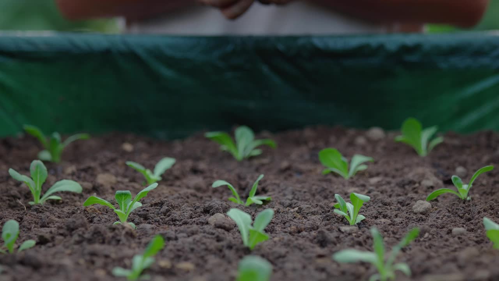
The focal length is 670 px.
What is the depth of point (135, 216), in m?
0.650
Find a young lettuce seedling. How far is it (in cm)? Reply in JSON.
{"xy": [379, 256], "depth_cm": 51.6}
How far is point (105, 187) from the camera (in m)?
0.747
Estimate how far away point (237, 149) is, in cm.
88.4
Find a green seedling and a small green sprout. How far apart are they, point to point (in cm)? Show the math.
Green seedling: at (40, 180), depth ≈ 68.7 cm
Small green sprout: at (122, 203), depth ≈ 63.2 cm
Difference in the image plane ≈ 9.6 cm
Depth difference = 68.7 - 63.2 = 5.5 cm
Total distance = sqrt(difference in the image plane^2 + depth difference^2) = sqrt(9.6^2 + 5.5^2) = 11.1 cm
